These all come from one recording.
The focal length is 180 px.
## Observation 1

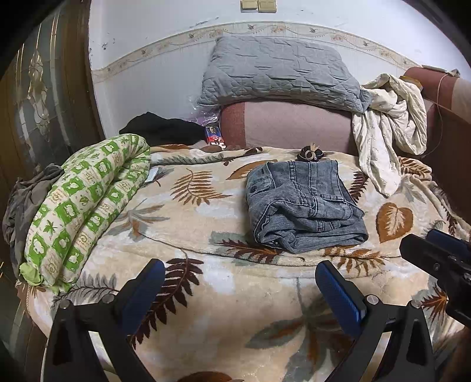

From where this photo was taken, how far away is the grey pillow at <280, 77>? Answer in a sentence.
It's about 19.3 in away.
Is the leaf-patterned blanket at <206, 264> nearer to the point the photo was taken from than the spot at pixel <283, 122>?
yes
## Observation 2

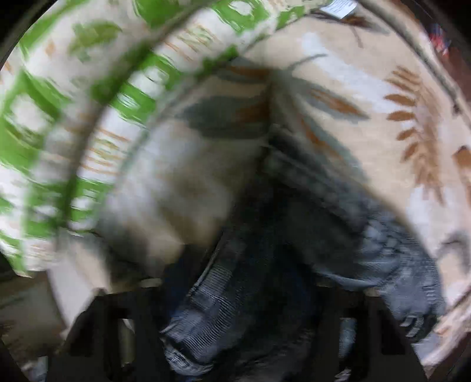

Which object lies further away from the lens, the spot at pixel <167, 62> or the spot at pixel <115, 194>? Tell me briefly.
Farther: the spot at pixel <115, 194>
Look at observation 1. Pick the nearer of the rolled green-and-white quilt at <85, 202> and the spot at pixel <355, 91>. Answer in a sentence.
That would be the rolled green-and-white quilt at <85, 202>.
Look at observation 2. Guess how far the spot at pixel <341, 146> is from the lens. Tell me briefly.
Depth: 4.2 in.
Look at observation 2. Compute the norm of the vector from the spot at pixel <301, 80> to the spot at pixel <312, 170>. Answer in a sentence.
It's about 2.7 in.
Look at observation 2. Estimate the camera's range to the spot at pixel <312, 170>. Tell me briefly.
Roughly 4.3 in from the viewpoint.
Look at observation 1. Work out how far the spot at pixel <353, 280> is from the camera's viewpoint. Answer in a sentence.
It's 8.5 in away.
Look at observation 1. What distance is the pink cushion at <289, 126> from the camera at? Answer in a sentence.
I'd say 22.7 in.
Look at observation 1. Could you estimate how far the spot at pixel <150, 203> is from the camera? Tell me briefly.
Somewhere near 15.4 in.
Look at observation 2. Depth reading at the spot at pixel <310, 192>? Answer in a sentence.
That's 4.3 in.
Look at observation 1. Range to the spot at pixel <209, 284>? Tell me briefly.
Roughly 9.1 in from the viewpoint.
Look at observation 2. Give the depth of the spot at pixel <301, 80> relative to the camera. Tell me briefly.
Around 4.1 in.
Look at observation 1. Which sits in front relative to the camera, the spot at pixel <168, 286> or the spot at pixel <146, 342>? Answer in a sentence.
I'd say the spot at pixel <146, 342>.
